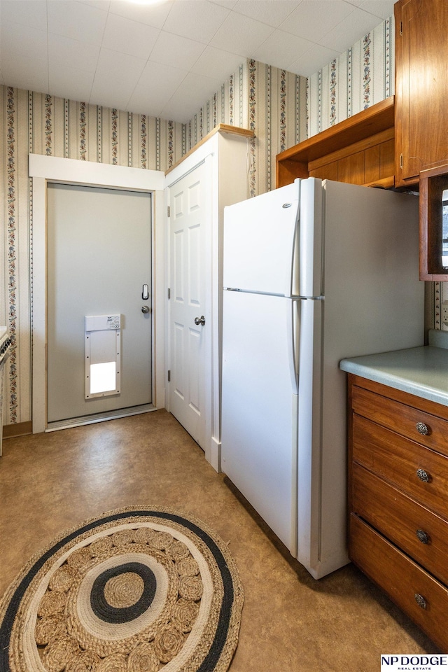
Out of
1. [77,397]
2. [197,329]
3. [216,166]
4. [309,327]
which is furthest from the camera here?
[77,397]

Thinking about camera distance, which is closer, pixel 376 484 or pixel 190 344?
pixel 376 484

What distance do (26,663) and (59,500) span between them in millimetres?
898

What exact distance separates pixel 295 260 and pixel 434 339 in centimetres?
87

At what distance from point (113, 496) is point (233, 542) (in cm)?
77

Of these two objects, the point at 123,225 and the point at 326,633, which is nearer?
the point at 326,633

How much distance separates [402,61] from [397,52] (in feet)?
0.19

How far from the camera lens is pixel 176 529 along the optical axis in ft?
5.80

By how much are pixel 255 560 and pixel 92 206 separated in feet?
9.01

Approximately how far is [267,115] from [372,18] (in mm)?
687

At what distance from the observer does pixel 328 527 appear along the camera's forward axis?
146 centimetres

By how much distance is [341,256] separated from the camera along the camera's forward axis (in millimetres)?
1419

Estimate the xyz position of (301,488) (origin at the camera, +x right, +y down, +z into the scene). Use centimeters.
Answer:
(31, 61, 144)

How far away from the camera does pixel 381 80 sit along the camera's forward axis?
190 cm

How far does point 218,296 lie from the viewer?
7.35 ft

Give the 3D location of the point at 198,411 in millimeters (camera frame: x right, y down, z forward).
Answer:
(-188, 559, 2639)

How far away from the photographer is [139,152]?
302cm

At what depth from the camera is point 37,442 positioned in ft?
8.84

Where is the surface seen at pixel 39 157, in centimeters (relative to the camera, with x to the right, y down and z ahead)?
(-137, -133, 266)

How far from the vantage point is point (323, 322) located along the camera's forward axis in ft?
4.58

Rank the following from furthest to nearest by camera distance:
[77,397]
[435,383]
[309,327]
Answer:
[77,397]
[309,327]
[435,383]

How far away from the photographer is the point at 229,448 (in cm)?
203

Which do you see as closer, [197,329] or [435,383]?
[435,383]
